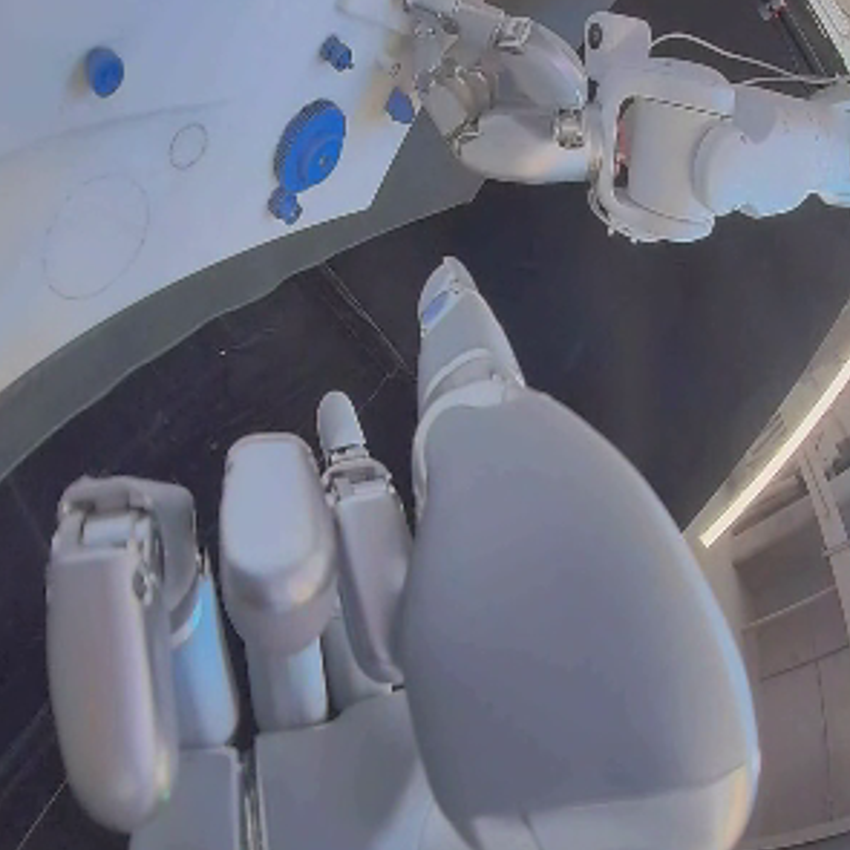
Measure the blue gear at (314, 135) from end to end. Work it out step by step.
Physical span ≈ 5.6 cm
Edge pixels: (292, 191), (328, 103)
Apparent span = √((328 - 292)² + (191 - 103)²) = 95 px
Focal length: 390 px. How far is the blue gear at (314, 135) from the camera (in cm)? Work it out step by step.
Distance = focal length × physical span / apparent span = 390 × 5.6 / 95 = 23.0 cm
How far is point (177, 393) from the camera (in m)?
0.614
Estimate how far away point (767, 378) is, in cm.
101.4
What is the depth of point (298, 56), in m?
0.172
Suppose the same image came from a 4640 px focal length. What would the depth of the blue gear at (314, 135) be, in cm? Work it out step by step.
Distance = focal length × physical span / apparent span = 4640 × 5.6 / 95 = 273.5 cm
